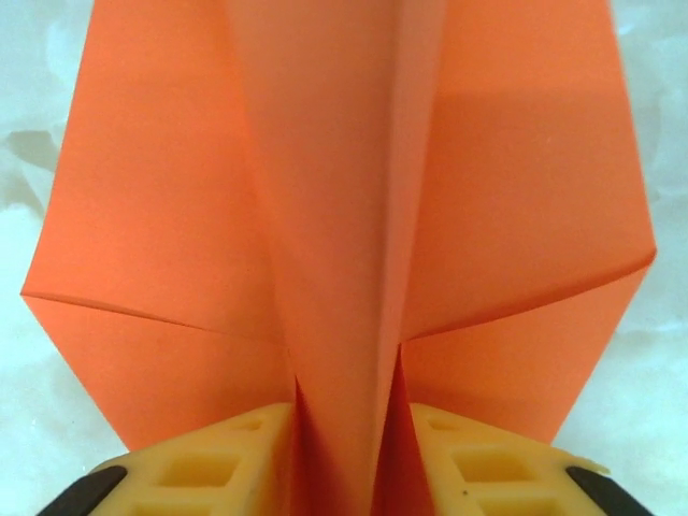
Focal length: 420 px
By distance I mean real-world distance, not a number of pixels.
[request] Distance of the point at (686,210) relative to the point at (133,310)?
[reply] 12.0 cm.
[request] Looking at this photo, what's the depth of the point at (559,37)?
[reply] 8.4 cm.
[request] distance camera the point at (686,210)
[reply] 9.0 cm.
